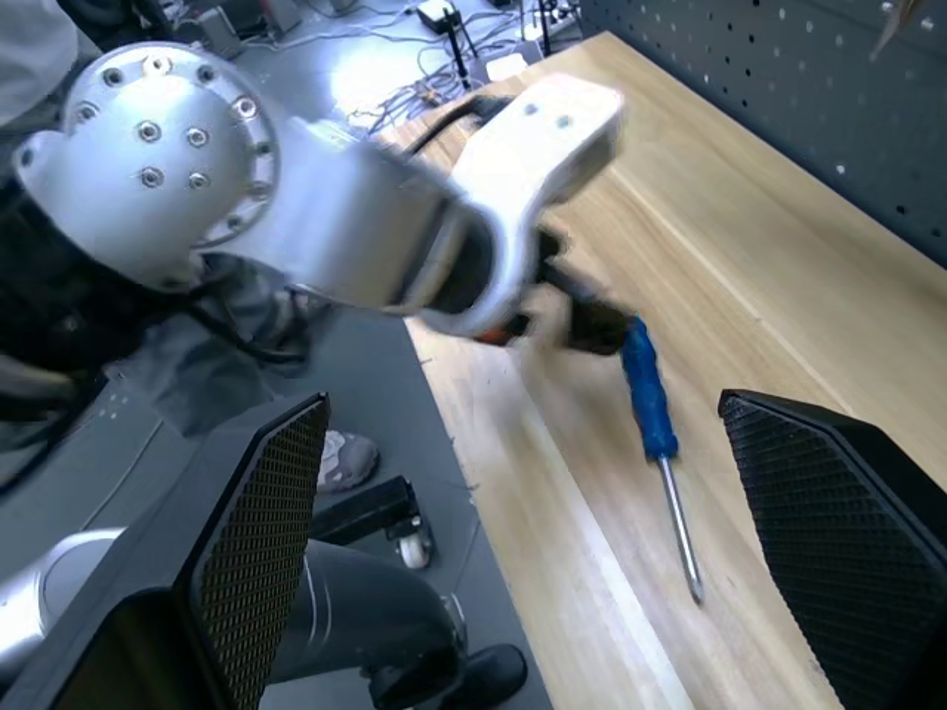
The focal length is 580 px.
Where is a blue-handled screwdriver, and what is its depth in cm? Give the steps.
Pixel: (639, 358)
Edge pixels: (630, 322), (698, 602)
Size in the image = √((698 - 630)² + (602 - 322)²) = 288 px
Physical size ≈ 14.0 cm
Depth = focal length · physical size / size in the image = 580 · 14.0 / 288 = 28.2 cm
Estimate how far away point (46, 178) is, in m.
0.16
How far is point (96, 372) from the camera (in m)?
0.22
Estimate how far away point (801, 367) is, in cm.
29.8
